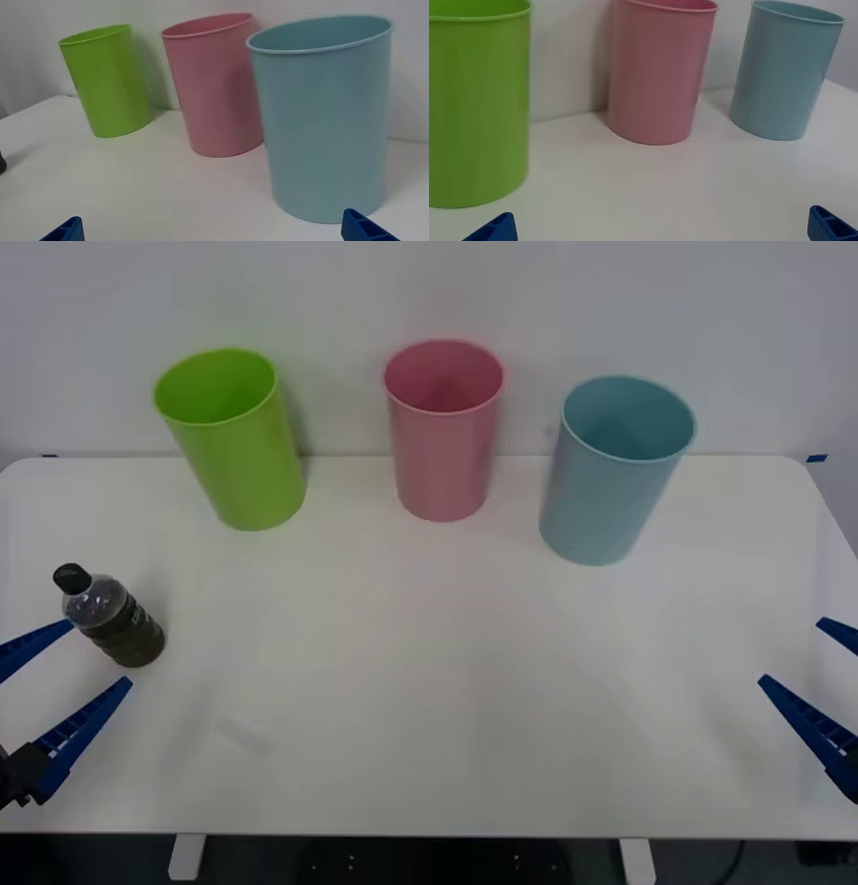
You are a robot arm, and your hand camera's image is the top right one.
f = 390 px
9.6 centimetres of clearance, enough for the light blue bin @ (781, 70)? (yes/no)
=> no
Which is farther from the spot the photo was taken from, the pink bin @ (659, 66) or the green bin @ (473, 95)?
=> the pink bin
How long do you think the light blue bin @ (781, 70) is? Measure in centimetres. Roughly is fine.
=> 27 centimetres
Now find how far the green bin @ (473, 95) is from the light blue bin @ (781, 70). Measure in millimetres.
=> 466 millimetres
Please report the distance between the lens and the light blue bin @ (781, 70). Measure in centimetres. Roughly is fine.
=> 65 centimetres
